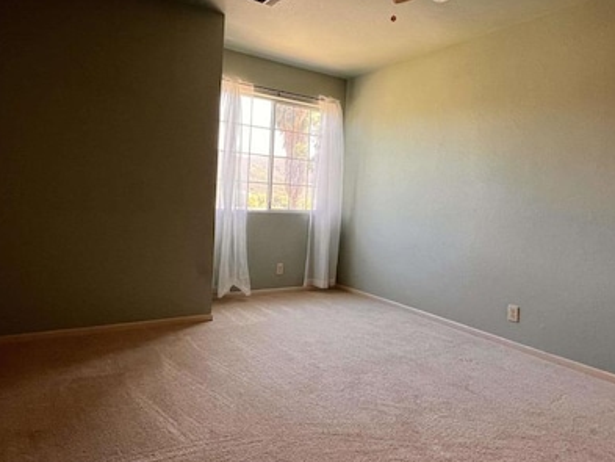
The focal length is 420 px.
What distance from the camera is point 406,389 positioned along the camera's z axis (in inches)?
96.6

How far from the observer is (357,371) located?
8.65 feet

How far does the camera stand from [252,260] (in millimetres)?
4423

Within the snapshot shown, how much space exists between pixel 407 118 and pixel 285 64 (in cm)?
142

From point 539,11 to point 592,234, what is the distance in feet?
5.34

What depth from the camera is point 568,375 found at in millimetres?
2897

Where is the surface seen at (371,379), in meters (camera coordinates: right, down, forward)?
(0.36, 0.86, 2.54)

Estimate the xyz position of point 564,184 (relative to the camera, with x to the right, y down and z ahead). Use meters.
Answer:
(1.78, -0.34, 3.09)

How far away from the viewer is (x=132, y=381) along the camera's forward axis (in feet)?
7.35

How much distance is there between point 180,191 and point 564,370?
2.96 meters

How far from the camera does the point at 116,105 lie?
285 centimetres

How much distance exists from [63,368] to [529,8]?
153 inches

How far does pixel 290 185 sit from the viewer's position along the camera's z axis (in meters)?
4.60

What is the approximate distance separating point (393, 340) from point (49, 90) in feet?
9.94

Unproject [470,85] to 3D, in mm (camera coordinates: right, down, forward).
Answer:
(1368, -1255, 3645)

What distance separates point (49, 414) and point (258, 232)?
9.13ft

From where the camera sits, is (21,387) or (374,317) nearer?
(21,387)

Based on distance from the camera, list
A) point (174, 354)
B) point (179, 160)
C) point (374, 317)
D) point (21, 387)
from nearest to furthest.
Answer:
point (21, 387) → point (174, 354) → point (179, 160) → point (374, 317)

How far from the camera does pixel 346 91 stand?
4876 millimetres

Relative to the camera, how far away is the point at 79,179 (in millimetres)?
2768

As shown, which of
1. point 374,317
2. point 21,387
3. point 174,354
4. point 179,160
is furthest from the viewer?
point 374,317

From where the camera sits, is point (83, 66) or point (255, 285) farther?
point (255, 285)
